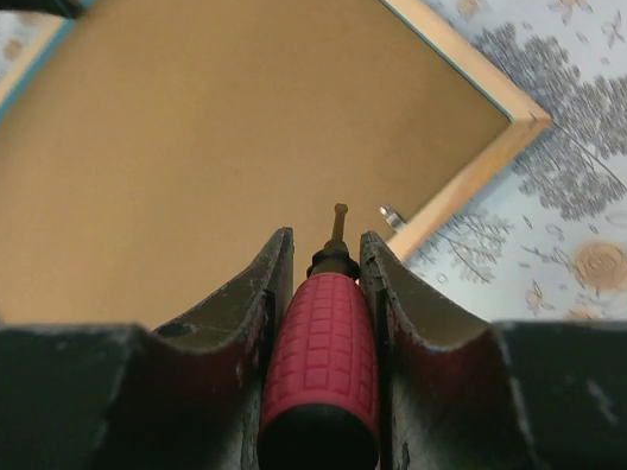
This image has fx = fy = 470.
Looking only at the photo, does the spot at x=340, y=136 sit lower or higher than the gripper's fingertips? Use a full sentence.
In the photo, the spot at x=340, y=136 appears higher than the gripper's fingertips.
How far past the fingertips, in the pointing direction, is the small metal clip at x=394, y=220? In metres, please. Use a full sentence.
The along-axis distance from the fingertips to the small metal clip at x=394, y=220 works out to 0.092 m.
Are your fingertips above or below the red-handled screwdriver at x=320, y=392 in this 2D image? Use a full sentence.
In the 2D image, the fingertips are above the red-handled screwdriver at x=320, y=392.
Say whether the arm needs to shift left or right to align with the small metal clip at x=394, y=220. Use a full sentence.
Relative to the gripper, the small metal clip at x=394, y=220 is on the right.
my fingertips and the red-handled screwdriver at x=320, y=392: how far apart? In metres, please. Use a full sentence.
From the fingertips, the distance to the red-handled screwdriver at x=320, y=392 comes to 0.068 m.
